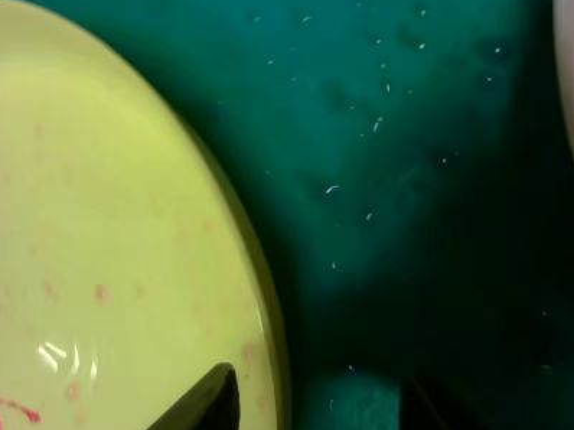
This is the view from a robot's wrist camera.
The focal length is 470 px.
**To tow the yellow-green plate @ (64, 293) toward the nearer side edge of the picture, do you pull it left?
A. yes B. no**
A.

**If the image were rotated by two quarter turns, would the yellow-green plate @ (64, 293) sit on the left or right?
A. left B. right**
B.

